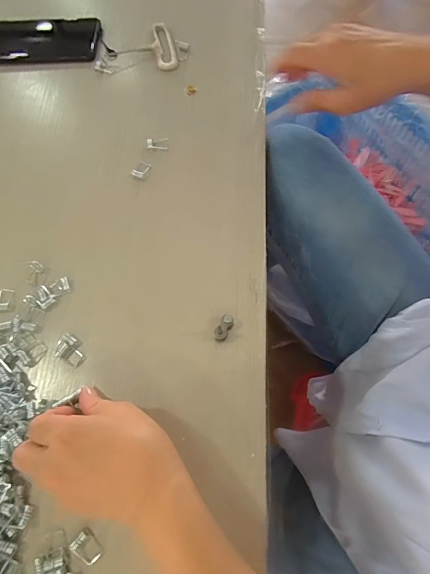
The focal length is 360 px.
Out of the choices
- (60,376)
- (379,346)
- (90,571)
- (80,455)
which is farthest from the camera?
(379,346)

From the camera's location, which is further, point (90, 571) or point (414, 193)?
point (414, 193)

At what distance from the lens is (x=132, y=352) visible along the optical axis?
0.319m

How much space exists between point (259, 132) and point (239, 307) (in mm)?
204

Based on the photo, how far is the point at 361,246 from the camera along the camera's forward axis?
1.300 ft

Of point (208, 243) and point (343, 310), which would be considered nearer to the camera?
point (208, 243)

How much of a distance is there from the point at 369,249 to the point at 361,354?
0.389 feet

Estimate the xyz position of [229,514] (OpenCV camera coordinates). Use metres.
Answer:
(0.011, 0.173, 0.270)

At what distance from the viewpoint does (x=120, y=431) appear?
0.241m

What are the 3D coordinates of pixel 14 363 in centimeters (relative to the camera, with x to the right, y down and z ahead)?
(-17.9, 6.8, 31.7)

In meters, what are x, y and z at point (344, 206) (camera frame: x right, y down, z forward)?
(0.141, -0.088, 0.386)

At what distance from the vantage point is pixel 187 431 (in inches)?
11.62

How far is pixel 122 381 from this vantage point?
12.25 inches

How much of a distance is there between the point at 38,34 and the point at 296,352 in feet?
2.888

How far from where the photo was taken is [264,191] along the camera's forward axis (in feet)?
1.247

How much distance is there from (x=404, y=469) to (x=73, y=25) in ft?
1.975

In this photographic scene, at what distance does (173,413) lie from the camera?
11.79 inches

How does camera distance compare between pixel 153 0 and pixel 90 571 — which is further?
pixel 153 0

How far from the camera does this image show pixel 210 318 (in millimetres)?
328

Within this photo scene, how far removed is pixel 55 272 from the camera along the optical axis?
35.2 cm

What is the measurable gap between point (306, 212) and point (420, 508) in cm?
28.6

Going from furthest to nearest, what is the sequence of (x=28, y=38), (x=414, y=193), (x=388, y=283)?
(x=414, y=193), (x=28, y=38), (x=388, y=283)

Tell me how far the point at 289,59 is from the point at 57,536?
44.7 cm
